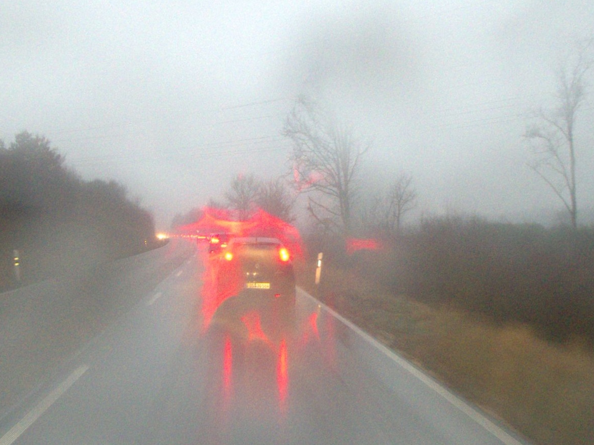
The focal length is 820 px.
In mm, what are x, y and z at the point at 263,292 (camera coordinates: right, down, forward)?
(-650, 1317, 16087)

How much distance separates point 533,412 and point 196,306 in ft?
31.6

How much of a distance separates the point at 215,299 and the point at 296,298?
5.25ft

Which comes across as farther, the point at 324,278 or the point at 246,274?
the point at 324,278

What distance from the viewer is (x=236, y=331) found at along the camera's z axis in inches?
633

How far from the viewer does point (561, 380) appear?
8.36 metres

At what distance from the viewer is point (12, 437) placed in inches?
240

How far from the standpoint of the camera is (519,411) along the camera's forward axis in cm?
760

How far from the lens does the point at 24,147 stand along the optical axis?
174ft

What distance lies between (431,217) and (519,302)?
33.9 feet

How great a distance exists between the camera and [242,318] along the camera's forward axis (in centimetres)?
1608

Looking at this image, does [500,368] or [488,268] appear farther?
[488,268]

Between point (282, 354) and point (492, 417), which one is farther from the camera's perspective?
point (282, 354)

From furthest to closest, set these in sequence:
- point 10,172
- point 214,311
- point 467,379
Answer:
point 10,172 → point 214,311 → point 467,379

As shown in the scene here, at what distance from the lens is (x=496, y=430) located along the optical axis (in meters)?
6.66

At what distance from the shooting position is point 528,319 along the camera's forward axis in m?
16.6

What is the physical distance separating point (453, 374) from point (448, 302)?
11590 mm

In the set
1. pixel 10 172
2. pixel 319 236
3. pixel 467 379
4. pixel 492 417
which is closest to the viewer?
pixel 492 417

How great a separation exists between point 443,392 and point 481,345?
2661mm

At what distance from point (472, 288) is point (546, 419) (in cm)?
1350

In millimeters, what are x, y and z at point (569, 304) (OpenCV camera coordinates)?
(5344, 1533, 16350)

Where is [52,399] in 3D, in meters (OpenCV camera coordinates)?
(-2.28, 1.57, 7.50)

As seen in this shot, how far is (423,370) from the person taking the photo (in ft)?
31.3
